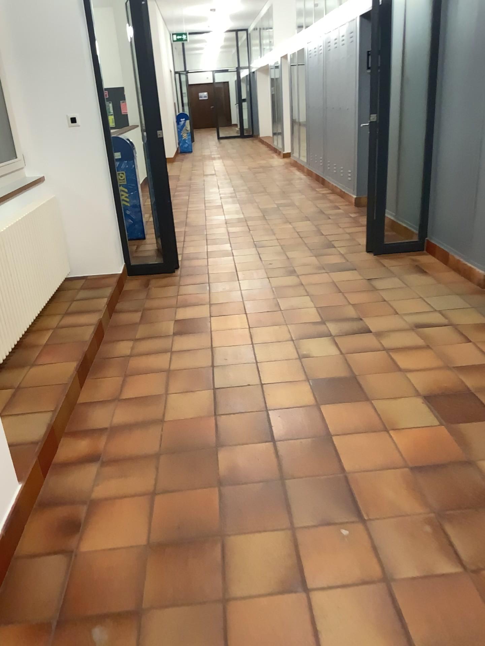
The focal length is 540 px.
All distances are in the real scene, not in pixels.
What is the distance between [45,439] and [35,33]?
2.94m

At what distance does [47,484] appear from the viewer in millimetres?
2137

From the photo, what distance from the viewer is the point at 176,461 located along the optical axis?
223 centimetres

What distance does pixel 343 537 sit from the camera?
1784 millimetres

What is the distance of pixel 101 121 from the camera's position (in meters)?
4.04

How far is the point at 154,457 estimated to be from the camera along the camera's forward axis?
89.4 inches

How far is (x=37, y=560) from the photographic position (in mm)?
1784

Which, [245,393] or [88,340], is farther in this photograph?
[88,340]

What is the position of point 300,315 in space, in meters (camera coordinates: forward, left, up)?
(3.57, -0.39, 0.00)

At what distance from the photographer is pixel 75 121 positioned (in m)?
3.97

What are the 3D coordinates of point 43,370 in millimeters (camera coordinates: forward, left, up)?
(2850, 1049, -291)

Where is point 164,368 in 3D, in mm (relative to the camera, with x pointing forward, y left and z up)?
(3008, 431, -293)

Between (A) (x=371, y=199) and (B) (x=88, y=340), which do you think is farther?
(A) (x=371, y=199)

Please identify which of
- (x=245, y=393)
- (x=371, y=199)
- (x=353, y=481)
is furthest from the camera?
(x=371, y=199)

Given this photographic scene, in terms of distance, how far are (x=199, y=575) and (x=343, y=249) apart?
365 centimetres

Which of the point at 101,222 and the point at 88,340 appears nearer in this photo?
the point at 88,340

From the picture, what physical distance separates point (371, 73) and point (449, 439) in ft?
10.7

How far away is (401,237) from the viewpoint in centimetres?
499

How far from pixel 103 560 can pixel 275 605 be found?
584 millimetres

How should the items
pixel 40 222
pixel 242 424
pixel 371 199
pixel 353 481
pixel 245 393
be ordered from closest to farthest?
pixel 353 481 → pixel 242 424 → pixel 245 393 → pixel 40 222 → pixel 371 199

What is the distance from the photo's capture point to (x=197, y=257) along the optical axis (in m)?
4.96

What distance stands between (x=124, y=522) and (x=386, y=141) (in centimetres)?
380

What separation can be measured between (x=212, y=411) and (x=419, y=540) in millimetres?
1119
